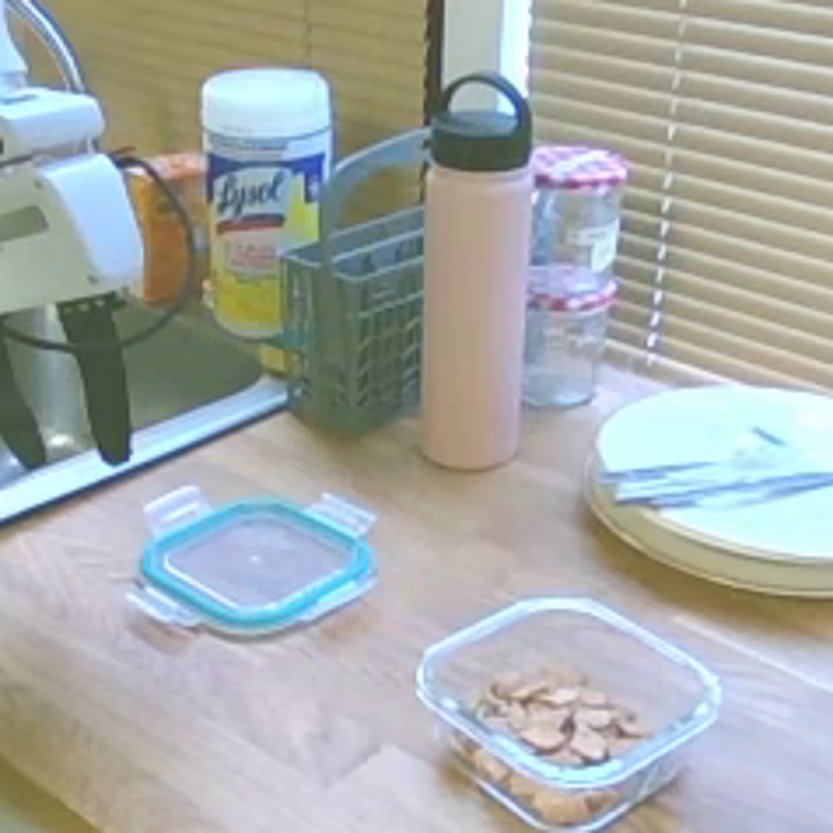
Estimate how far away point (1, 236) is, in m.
0.770
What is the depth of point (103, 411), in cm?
78.6
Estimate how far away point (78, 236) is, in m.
0.720
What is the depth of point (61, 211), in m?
0.718
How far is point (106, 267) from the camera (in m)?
0.729
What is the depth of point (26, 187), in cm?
73.1
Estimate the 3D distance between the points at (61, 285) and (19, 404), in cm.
12.5
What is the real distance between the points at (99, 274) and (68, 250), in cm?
2.3
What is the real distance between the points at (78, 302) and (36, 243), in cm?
3.9
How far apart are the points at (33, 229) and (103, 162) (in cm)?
5.4
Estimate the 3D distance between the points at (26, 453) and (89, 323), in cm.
12.4
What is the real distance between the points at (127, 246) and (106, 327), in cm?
5.8
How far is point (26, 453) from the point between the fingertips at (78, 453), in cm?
4.1
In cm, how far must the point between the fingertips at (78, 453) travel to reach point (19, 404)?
5.3
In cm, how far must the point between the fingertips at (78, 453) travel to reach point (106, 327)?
9.4
